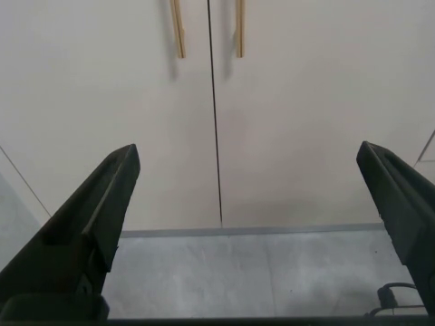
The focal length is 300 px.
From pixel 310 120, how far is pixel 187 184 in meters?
0.252

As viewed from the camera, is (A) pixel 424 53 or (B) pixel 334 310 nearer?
(A) pixel 424 53

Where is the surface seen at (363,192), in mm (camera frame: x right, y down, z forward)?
(300, 60, 595)

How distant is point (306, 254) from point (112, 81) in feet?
1.911

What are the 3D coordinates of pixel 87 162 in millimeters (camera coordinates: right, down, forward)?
(-229, -1, 531)

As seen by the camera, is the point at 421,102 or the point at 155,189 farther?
the point at 155,189

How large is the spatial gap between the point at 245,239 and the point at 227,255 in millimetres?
63

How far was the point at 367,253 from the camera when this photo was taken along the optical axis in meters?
0.721

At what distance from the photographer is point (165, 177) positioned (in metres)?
0.554

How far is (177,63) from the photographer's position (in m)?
0.403

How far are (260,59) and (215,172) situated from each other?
0.731 feet

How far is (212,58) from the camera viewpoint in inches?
15.65

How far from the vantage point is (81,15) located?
36.4 centimetres

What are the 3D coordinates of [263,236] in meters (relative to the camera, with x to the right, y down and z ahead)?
(0.118, 0.190, 0.758)

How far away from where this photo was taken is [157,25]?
0.370 metres

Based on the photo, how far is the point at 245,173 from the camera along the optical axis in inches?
21.46

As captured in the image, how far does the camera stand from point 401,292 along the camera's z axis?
66.2cm

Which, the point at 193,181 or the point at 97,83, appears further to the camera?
the point at 193,181

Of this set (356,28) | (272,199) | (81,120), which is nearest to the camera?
(356,28)

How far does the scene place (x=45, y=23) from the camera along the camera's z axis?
373mm

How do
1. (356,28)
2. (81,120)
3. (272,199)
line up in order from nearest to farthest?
(356,28) < (81,120) < (272,199)

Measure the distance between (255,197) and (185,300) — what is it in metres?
0.295

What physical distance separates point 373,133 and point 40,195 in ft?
2.069
